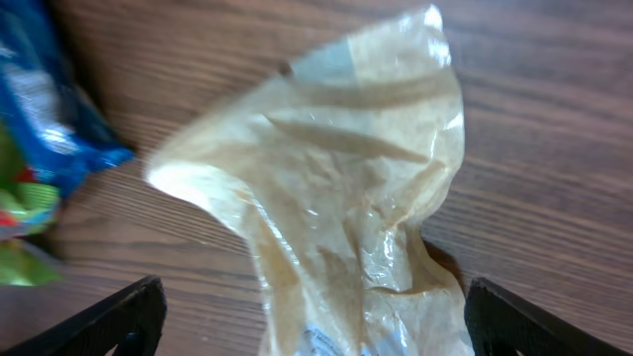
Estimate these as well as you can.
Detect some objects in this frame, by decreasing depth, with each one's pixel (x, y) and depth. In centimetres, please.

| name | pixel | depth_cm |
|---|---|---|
| blue snack wrapper | [60, 133] | 17.6 |
| crumpled translucent plastic bag | [329, 169] | 17.3 |

